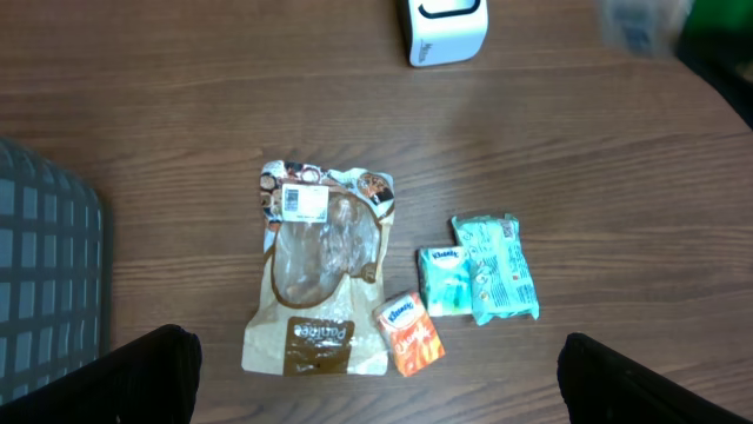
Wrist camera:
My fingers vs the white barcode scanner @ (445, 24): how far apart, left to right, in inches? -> To line the gripper up with the white barcode scanner @ (445, 24), it needs to move 2.9 in right.
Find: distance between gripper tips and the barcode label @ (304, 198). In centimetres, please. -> From the end effector fingertips to the barcode label @ (304, 198) it is 32.8 cm.
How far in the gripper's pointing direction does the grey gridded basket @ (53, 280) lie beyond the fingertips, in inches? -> The grey gridded basket @ (53, 280) lies ahead of the gripper tips, along the gripper axis, by 7.0 in.
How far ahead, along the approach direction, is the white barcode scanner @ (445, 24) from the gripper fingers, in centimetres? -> Along where the gripper points, the separation between its tips and the white barcode scanner @ (445, 24) is 39.8 cm.
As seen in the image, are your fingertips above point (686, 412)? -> Yes.
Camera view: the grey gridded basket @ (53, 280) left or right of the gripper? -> Horizontally, the grey gridded basket @ (53, 280) is offset from the gripper to the left.
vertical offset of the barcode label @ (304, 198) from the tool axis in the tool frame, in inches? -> For the arm to point straight at the barcode label @ (304, 198), its up/down shift in gripper coordinates is 3.7 in down.
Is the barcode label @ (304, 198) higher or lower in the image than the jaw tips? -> In the image, the barcode label @ (304, 198) appears higher than the jaw tips.
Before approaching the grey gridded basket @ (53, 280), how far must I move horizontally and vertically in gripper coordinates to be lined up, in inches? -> Aligning the claw with the grey gridded basket @ (53, 280) in the gripper frame takes 10.3 in left and 4.4 in down.
